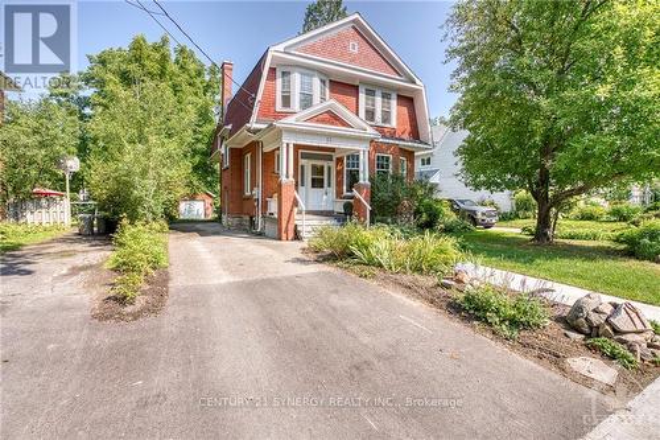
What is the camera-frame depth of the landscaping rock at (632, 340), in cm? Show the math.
Edge pixels: (614, 338), (646, 339)
True span across the line of sight ≈ 38.9 cm
Span in the image = √((646 - 614)² + (339 - 338)²) = 32 px
Focal length ≈ 320 px
Distance from the camera = focal length · true span / span in the image = 320 · 38.9 / 32 = 389.0 cm
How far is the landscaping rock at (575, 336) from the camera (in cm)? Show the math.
Edge pixels: (563, 332), (584, 339)
True span across the line of sight ≈ 28.6 cm
Span in the image = √((584 - 563)² + (339 - 332)²) = 22 px
Distance from the camera = focal length · true span / span in the image = 320 · 28.6 / 22 = 416.0 cm
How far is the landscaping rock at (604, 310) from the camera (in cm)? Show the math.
Edge pixels: (592, 310), (613, 310)
True span across the line of sight ≈ 27.5 cm
Span in the image = 613 - 592 = 21 px
Distance from the camera = focal length · true span / span in the image = 320 · 27.5 / 21 = 419.0 cm
